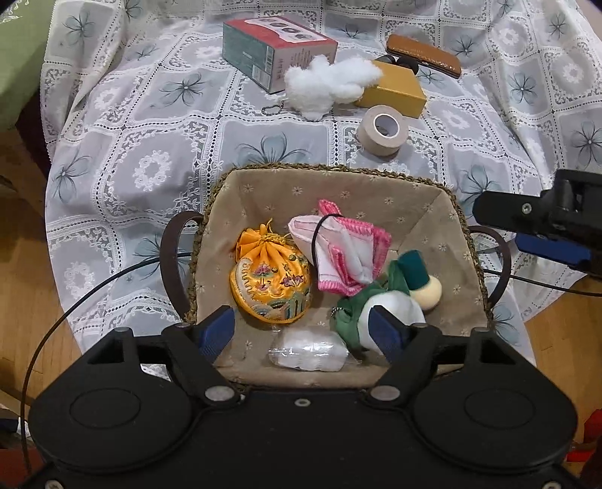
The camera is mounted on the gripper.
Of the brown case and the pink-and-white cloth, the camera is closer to the pink-and-white cloth.
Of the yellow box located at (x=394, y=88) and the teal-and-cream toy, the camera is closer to the teal-and-cream toy.
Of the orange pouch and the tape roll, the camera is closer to the orange pouch.
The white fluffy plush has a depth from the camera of 0.251 metres.
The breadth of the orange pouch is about 0.070 metres.
